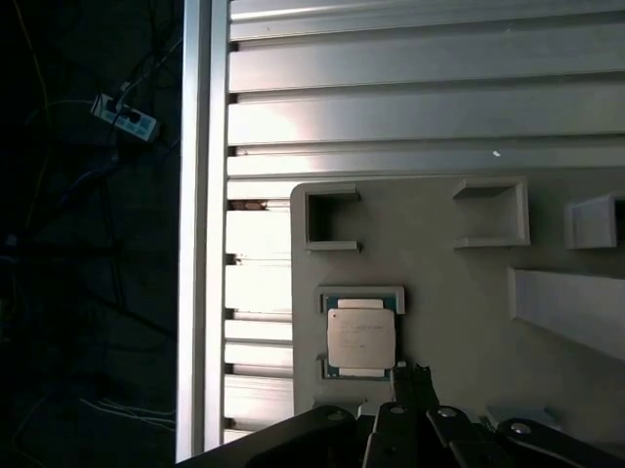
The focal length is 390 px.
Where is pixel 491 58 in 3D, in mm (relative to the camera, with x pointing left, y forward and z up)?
(-117, 247, 119)

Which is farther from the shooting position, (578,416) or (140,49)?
(140,49)

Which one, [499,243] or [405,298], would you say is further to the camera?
[405,298]

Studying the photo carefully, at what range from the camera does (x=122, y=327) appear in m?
1.175

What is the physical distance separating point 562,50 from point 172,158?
109.8 cm

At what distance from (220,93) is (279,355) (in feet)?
0.629

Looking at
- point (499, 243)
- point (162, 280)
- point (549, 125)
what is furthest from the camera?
point (162, 280)

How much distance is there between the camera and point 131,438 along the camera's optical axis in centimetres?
116.3

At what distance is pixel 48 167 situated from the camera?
4.125 ft

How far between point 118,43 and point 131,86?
0.152 meters

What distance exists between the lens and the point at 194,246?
279 millimetres

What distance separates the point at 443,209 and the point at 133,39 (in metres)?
1.305

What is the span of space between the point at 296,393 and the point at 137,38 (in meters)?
1.312

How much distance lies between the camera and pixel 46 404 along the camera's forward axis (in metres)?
1.225

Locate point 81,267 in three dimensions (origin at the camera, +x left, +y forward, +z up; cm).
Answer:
(72.3, 121.2, -8.3)

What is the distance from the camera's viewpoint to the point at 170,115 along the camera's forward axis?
46.11 inches

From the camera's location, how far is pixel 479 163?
0.813 ft

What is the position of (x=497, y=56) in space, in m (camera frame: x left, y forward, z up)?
(-0.120, 0.247, 0.120)

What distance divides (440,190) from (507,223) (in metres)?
0.045

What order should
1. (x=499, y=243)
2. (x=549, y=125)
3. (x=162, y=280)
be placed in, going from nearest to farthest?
1. (x=499, y=243)
2. (x=549, y=125)
3. (x=162, y=280)

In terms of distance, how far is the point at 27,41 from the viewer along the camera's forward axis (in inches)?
50.67

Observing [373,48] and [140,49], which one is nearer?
[373,48]

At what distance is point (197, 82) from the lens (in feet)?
0.910
